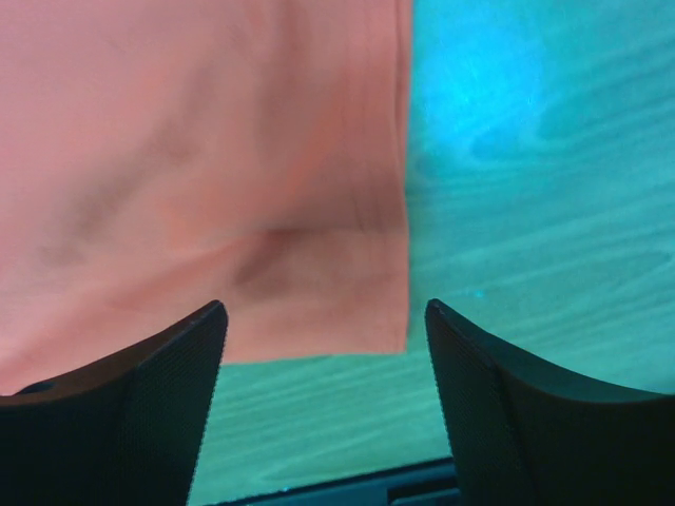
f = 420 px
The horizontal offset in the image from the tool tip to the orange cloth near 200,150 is 1.7 in to the left.
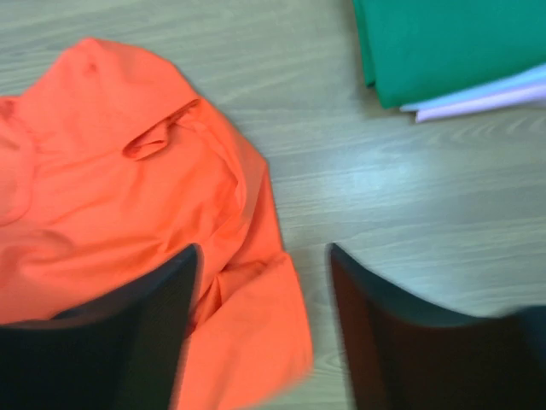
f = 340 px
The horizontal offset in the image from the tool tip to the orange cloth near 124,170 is 6.2 in to the left.
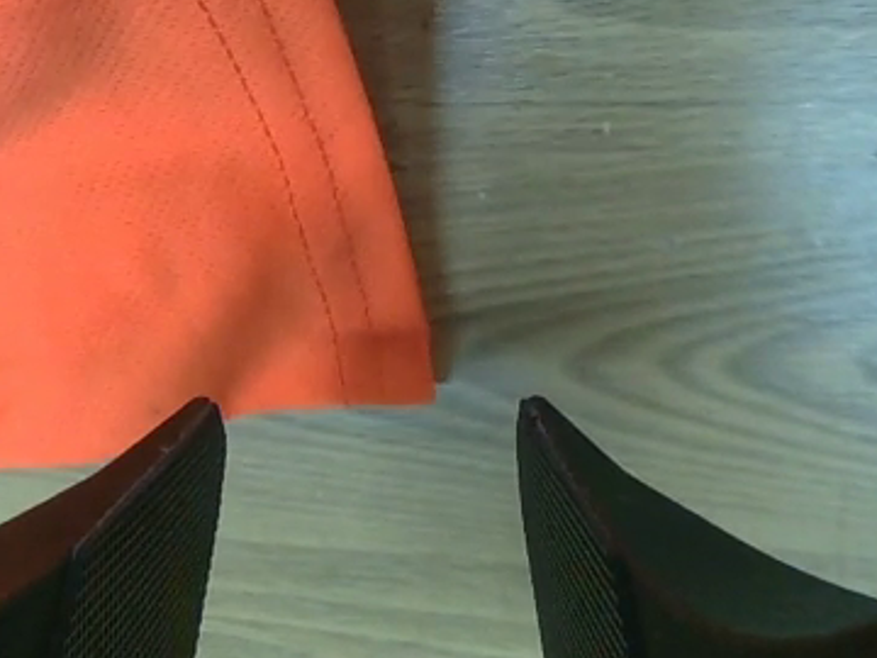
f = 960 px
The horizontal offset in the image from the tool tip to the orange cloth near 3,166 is 2.0 in to the left.
